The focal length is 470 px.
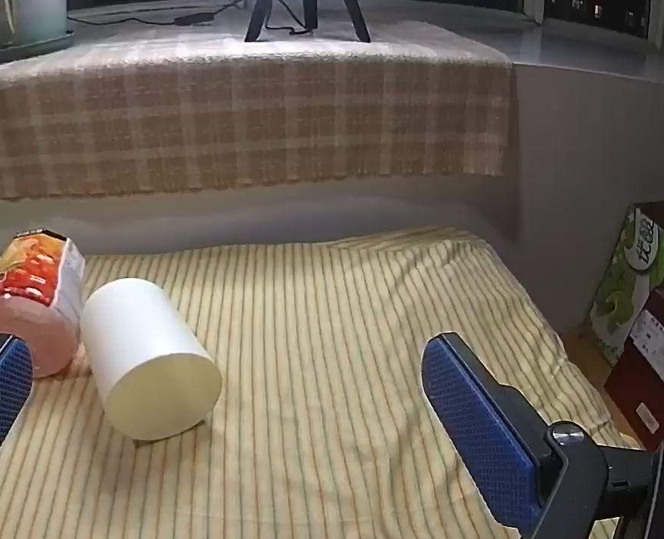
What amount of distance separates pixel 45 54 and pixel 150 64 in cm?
16.5

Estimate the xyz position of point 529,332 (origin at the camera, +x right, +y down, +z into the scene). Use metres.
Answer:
(0.176, 0.059, 0.384)

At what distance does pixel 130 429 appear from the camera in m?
0.253

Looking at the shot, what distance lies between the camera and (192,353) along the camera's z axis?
0.827ft

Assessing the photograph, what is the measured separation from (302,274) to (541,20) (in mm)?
1241

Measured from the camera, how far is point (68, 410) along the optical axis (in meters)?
0.278

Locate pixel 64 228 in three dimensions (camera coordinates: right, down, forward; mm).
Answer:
(-273, -37, 422)

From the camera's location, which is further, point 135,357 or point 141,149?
point 141,149

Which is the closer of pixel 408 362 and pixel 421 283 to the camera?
pixel 408 362

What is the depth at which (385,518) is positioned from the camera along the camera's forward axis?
0.245 m

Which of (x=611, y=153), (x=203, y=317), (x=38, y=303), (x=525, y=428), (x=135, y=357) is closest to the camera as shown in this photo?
(x=525, y=428)

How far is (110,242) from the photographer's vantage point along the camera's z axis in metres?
0.443

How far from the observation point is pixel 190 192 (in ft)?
1.431

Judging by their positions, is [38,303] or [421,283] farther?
[421,283]

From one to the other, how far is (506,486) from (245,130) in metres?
0.393

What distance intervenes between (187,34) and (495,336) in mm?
457

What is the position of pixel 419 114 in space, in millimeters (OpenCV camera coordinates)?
(92, -151, 447)

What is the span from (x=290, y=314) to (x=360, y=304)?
5.9 centimetres

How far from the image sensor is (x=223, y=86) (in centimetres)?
38.4

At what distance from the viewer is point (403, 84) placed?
0.425 metres

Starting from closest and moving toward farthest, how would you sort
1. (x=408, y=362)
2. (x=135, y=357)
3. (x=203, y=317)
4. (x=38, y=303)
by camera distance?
(x=135, y=357)
(x=38, y=303)
(x=408, y=362)
(x=203, y=317)

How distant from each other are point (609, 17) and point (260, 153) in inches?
60.55

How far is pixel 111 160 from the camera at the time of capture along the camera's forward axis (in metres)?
0.394
